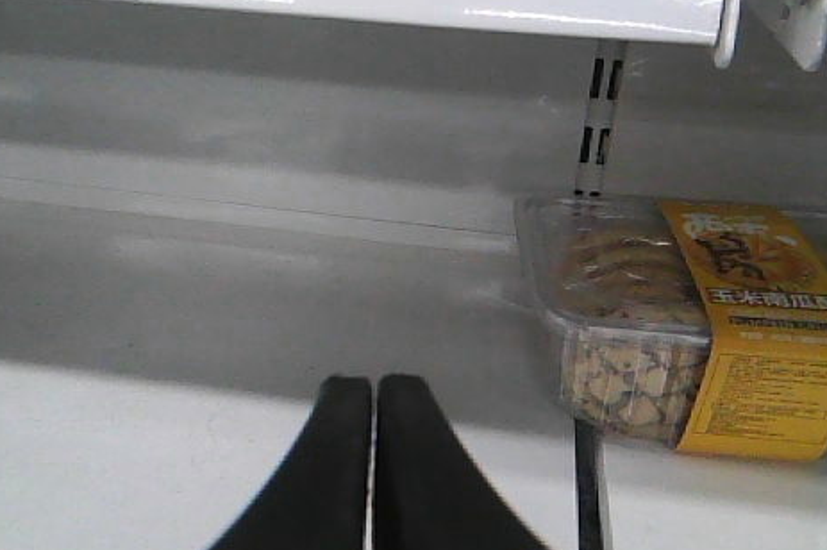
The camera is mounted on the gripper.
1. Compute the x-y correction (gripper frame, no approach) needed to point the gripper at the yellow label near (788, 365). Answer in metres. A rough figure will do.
To line the gripper up with the yellow label near (788, 365) in its own frame, it should move 0.20 metres to the right and 0.15 metres down.
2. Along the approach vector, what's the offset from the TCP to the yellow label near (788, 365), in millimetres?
265 millimetres or so.
